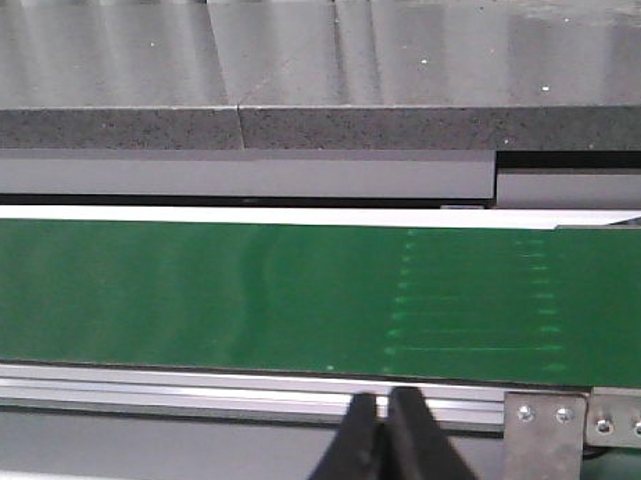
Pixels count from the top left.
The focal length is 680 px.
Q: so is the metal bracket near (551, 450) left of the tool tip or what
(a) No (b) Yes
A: a
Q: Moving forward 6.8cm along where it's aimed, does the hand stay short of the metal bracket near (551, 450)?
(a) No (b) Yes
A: b
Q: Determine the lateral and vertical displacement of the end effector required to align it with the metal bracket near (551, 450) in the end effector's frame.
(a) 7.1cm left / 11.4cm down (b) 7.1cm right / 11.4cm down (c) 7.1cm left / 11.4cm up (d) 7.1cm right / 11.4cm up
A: b
